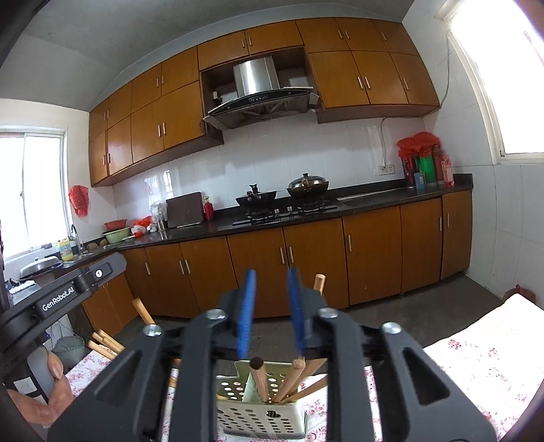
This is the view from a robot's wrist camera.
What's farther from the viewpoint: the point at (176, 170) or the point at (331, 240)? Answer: The point at (176, 170).
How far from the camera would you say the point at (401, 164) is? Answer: 167 cm.
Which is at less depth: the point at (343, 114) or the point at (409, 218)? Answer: The point at (409, 218).
